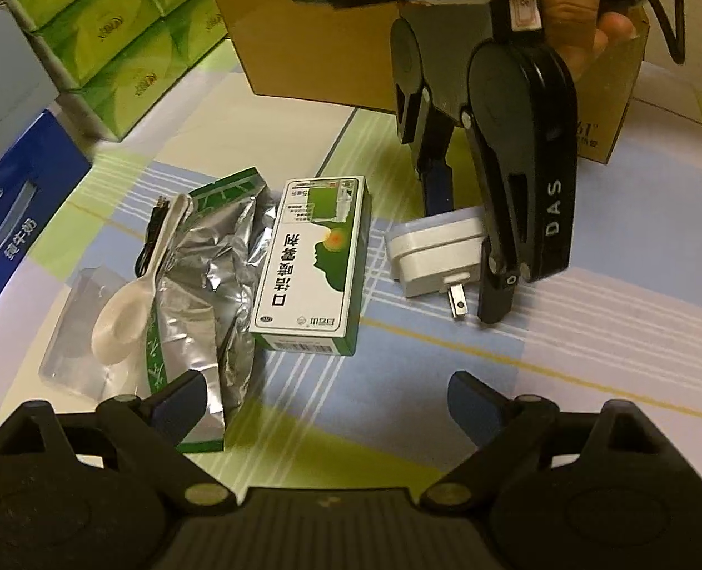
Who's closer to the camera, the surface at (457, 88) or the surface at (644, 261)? surface at (457, 88)
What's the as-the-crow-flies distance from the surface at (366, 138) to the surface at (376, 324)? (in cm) 16.2
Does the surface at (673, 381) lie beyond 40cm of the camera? Nope.
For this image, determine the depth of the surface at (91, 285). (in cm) 22.8
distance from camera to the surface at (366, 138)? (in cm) 32.1
